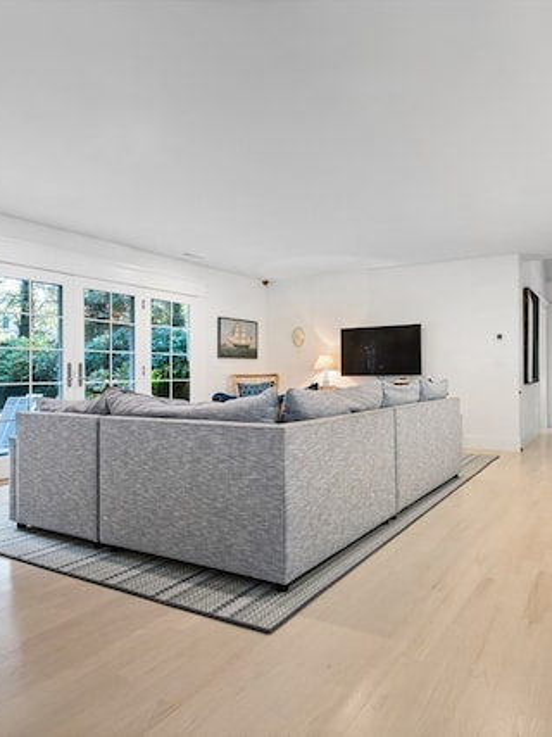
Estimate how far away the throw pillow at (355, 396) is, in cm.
307.7
